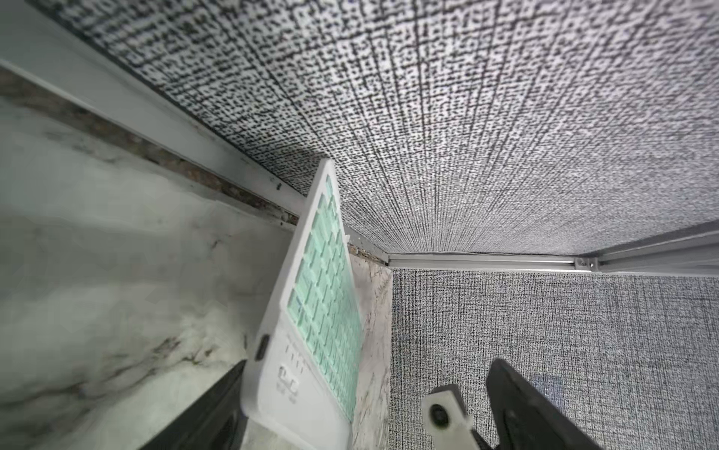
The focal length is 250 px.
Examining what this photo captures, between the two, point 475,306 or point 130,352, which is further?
point 475,306

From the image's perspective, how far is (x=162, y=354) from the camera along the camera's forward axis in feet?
0.323

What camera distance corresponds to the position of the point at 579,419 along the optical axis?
54.1cm

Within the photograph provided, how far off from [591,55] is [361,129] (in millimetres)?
105

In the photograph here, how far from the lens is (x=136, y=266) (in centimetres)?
9.0

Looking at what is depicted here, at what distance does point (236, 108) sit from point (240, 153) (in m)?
0.035

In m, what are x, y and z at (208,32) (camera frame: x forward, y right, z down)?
(0.087, -0.055, -0.064)

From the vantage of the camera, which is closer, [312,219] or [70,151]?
[70,151]

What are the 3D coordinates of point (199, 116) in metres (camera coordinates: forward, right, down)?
(0.126, -0.085, -0.053)

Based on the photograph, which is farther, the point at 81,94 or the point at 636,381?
the point at 636,381

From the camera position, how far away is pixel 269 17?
8.3 centimetres

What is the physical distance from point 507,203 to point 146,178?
0.975 feet

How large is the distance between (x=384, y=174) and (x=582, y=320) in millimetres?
638

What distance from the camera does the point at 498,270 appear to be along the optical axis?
0.617 meters

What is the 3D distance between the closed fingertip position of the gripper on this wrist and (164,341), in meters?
0.081

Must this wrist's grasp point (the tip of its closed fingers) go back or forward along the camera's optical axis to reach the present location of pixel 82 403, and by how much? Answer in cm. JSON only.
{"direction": "back", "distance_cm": 1.9}

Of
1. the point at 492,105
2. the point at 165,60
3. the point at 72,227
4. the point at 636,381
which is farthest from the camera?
the point at 636,381

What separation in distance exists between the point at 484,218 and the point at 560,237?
186mm

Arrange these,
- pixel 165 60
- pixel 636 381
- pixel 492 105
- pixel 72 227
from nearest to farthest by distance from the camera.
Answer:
pixel 72 227
pixel 165 60
pixel 492 105
pixel 636 381

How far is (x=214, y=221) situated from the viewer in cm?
12.2

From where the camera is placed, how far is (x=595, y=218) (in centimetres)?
31.9

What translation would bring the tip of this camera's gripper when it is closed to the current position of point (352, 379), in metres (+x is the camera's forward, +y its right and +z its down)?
(0.142, -0.014, 0.082)

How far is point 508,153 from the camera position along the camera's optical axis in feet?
0.585

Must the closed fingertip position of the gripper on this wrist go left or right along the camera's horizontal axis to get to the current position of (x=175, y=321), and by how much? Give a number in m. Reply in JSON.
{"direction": "left", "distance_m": 0.080}

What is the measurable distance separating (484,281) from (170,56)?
677 mm

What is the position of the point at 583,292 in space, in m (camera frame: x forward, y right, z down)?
(0.577, 0.495, 0.135)

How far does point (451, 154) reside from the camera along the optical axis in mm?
179
